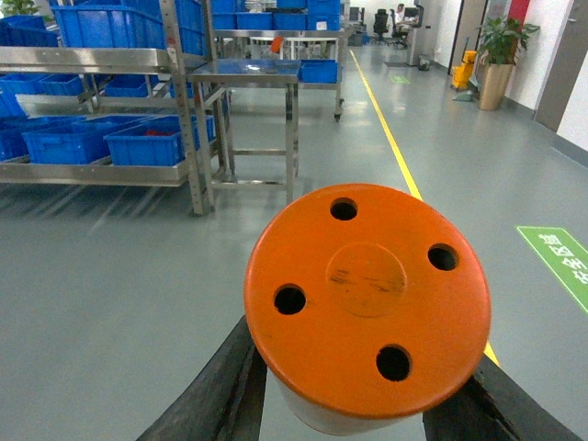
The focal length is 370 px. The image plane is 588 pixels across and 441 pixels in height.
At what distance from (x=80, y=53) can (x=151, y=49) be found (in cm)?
31.2

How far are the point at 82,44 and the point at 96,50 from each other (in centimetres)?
6.9

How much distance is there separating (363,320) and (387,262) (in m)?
0.011

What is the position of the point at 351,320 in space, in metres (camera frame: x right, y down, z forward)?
(0.009, 0.016, 0.064)

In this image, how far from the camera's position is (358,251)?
0.066m

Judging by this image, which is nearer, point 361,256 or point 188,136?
point 361,256

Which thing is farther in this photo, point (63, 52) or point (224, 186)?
point (224, 186)

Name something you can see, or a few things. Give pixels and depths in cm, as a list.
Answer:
- orange cap (367, 294): 6.5 cm

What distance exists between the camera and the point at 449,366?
0.207ft

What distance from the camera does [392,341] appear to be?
0.206 feet

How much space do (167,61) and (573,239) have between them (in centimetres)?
225.6

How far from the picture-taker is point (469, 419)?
0.222ft

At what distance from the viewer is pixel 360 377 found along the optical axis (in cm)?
6.1

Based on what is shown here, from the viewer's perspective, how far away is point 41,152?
192.0cm

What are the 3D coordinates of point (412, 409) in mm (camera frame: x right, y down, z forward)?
(18, 30, 61)

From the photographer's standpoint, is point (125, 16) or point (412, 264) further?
point (125, 16)

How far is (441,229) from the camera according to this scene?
6.8 cm

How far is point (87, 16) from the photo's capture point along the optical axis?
153.0 cm
